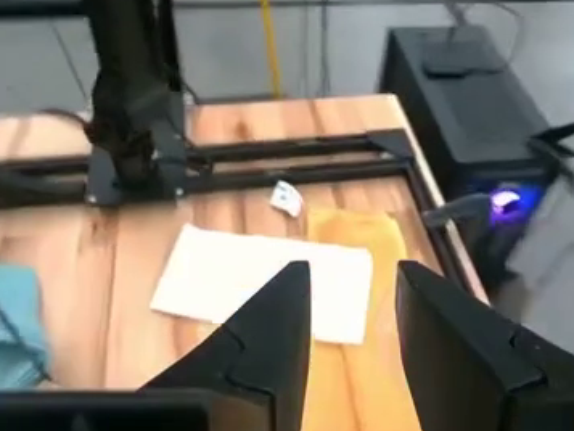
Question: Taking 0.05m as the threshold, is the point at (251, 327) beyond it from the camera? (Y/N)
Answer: Y

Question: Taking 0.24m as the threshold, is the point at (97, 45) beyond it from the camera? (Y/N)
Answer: Y

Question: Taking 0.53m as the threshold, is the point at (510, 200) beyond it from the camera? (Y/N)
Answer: Y

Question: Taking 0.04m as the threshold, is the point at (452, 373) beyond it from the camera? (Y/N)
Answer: Y

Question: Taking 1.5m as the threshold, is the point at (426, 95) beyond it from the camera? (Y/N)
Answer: N

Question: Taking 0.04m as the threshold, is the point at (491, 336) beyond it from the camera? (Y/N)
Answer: Y

